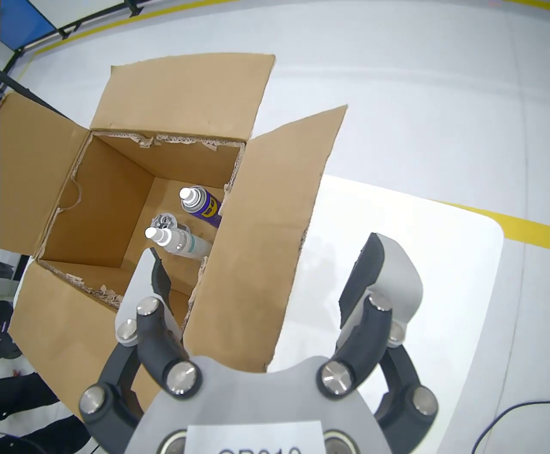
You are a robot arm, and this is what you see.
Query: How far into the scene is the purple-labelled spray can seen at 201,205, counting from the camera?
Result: 12 inches
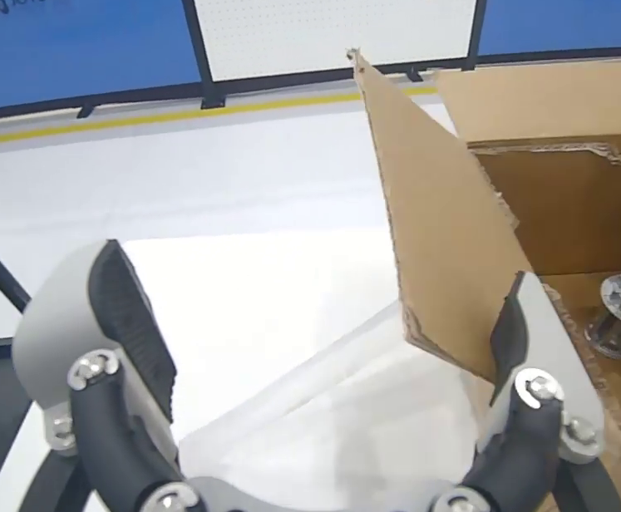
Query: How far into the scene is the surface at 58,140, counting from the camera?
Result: 79 inches
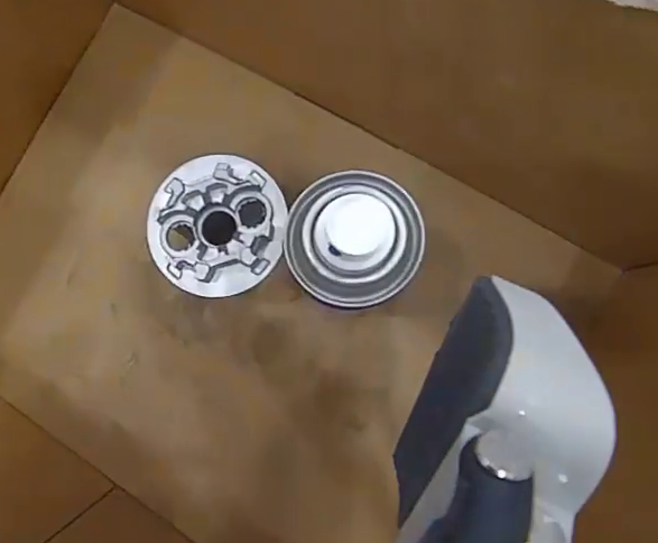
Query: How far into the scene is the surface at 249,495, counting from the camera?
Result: 10 inches
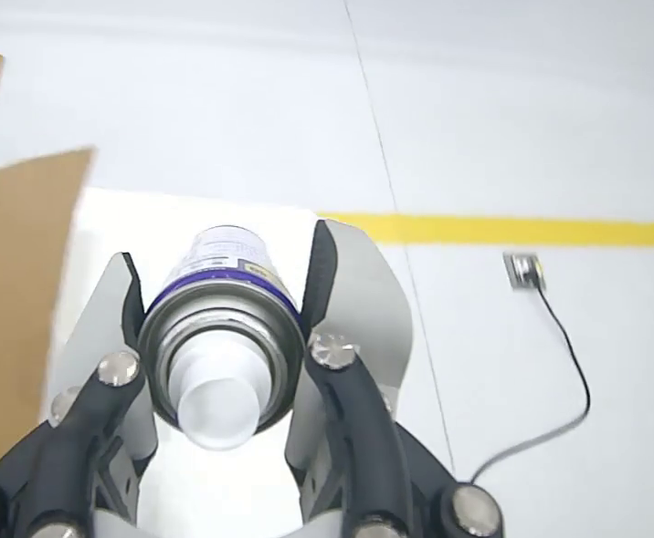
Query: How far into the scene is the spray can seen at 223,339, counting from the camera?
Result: 4 inches
